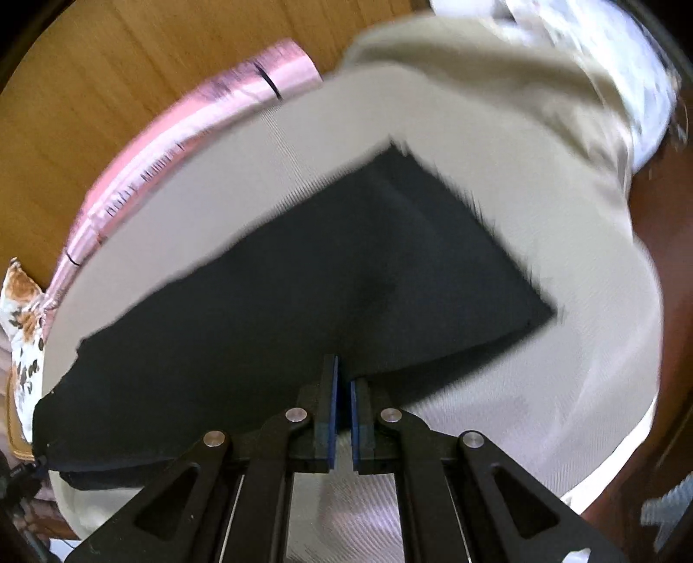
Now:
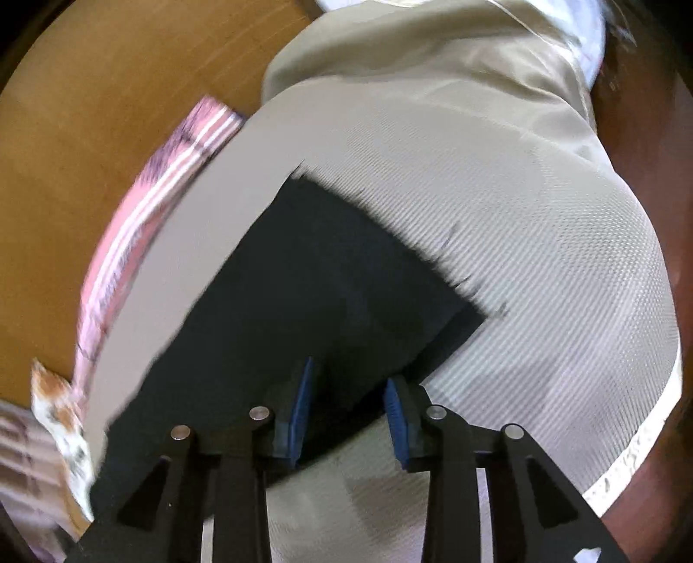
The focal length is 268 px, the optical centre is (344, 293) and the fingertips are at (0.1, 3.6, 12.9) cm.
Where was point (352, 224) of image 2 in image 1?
[442, 212]
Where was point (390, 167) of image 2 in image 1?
[482, 173]
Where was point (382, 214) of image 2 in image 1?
[477, 208]
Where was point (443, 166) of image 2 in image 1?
[527, 189]
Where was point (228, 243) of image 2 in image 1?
[287, 187]
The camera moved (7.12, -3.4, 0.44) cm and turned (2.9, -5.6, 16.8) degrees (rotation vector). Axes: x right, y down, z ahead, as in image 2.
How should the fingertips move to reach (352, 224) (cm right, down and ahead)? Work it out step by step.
Same point in image 1: (442, 212)
Lens distortion: too large to triangulate
Estimated depth ≈ 17.5 cm
Right of the camera = (x − centre x) × depth / focal length = (352 − 344) × 17.5 / 268 = 0.5 cm
Down from the camera = (y − centre y) × depth / focal length = (224 − 293) × 17.5 / 268 = -4.5 cm
From the fingertips = (right, down, depth) − fingertips = (0.5, -4.5, 17.5) − (0.1, 3.6, 12.9) = (0.4, -8.1, 4.6) cm
Between the fingers? no
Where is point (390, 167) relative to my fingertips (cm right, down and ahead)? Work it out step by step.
Same point in image 1: (482, 173)
Lens distortion: too large to triangulate
Estimated depth ≈ 18.1 cm
Right of the camera ≈ 3.4 cm
Down from the camera ≈ -9.4 cm
From the fingertips = (right, down, depth) − fingertips = (3.4, -9.4, 18.1) − (0.1, 3.6, 12.9) = (3.3, -13.0, 5.2) cm
Between the fingers? no
